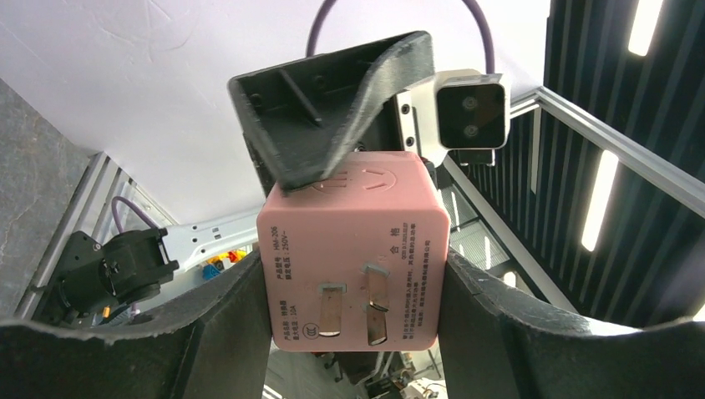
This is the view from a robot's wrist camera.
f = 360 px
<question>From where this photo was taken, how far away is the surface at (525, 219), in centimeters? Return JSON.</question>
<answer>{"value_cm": 422}</answer>
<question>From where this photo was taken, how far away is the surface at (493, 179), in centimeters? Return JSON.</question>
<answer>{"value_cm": 450}</answer>
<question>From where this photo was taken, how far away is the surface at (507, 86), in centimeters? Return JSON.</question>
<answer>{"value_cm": 23}</answer>
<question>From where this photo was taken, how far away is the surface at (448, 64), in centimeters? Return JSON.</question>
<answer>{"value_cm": 77}</answer>
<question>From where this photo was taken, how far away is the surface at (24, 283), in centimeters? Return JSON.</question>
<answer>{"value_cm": 44}</answer>
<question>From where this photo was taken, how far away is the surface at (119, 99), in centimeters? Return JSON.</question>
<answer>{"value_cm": 64}</answer>
